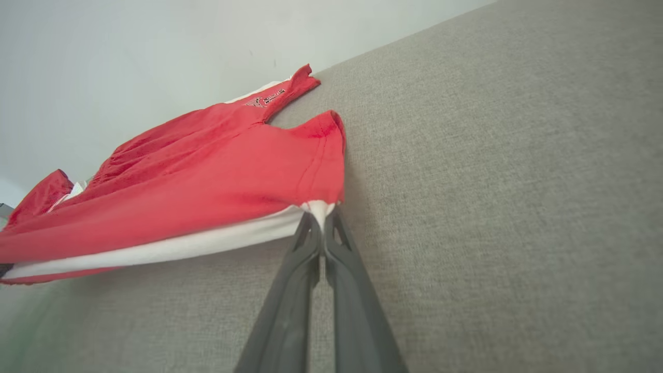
<question>Find the distance between the spot at (200, 201) and the camera. [cm] Use a full sentence.</question>
<answer>The camera is separated from the spot at (200, 201) by 18.0 cm.</answer>
<question>Say which is more distant from the camera: the spot at (265, 133) or the spot at (488, 240). Use a full sentence.</question>
<answer>When the spot at (265, 133) and the spot at (488, 240) are compared by camera distance, the farther is the spot at (265, 133).</answer>
<question>camera to the spot at (450, 313) distance pls
[cm] Use a full sentence.</question>
<answer>The distance from the camera to the spot at (450, 313) is 10.8 cm.</answer>
<question>camera distance: the spot at (401, 275) less than the spot at (184, 318)? (Y/N)</question>
<answer>Y</answer>
<question>Give me the depth of the spot at (92, 325). [cm] Use a full sentence.</question>
<answer>The camera sees the spot at (92, 325) at a depth of 19.7 cm.</answer>
<question>The spot at (92, 325) and the spot at (184, 318): distance? [cm] Use a full sentence.</question>
<answer>The spot at (92, 325) and the spot at (184, 318) are 10.8 cm apart.</answer>
<question>how far between the spot at (265, 133) and the spot at (488, 240)
[cm] Use a full sentence.</question>
<answer>From the spot at (265, 133) to the spot at (488, 240) it is 18.3 cm.</answer>
<question>Please compute the straight-line distance between the spot at (401, 275) and the spot at (450, 313). [cm] Use a full sentence.</question>
<answer>Going straight from the spot at (401, 275) to the spot at (450, 313) covers 2.6 cm.</answer>
